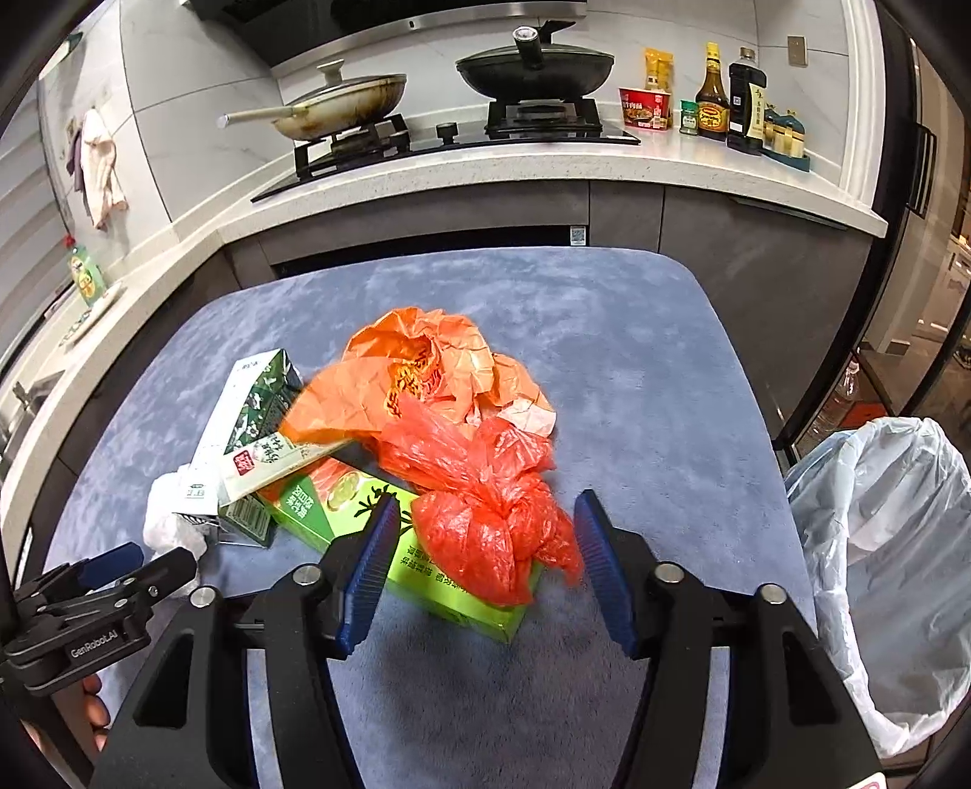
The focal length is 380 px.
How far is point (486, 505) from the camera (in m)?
0.119
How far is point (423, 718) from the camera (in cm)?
11.5
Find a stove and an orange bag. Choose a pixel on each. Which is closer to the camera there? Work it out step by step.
Stove: pixel (527, 121), depth: about 58.2 cm
Orange bag: pixel (490, 516), depth: about 11.5 cm
Depths: 11.5 < 58.2
Closer: orange bag
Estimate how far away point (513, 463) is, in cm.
12.5
